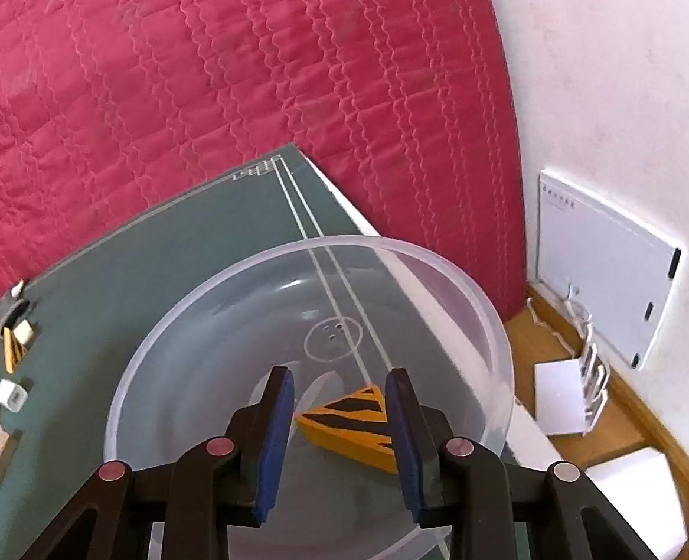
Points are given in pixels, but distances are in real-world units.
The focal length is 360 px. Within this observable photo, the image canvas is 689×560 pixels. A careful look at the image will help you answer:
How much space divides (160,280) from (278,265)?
7.18 inches

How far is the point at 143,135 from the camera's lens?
53.4cm

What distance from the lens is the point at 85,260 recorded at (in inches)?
20.15

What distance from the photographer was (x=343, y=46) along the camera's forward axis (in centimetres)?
55.2

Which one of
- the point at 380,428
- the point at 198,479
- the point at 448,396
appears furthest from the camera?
the point at 448,396

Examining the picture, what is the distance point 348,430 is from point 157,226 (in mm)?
480

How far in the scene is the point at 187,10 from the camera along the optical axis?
44.2 centimetres

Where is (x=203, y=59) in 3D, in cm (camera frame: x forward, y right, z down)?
(50.0, -23.4, -37.0)

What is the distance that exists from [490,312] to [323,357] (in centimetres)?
10.3

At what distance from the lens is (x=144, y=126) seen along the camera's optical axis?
1.729 feet

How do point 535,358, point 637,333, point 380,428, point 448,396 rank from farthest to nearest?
1. point 535,358
2. point 637,333
3. point 448,396
4. point 380,428

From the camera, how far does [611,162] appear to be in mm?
529

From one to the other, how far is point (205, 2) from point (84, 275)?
1.602 ft

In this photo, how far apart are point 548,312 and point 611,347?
25.5cm

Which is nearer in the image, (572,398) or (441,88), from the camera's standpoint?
(441,88)

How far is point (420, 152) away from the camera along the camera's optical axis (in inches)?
27.05

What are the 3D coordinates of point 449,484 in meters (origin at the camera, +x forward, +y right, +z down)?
(0.071, 0.024, 0.046)

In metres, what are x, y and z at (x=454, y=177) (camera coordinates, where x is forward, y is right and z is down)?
(0.739, 0.236, -0.219)

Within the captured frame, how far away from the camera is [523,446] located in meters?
0.144

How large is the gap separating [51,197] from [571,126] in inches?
40.60

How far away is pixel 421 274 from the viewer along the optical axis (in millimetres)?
226

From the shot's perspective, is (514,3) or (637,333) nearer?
(514,3)
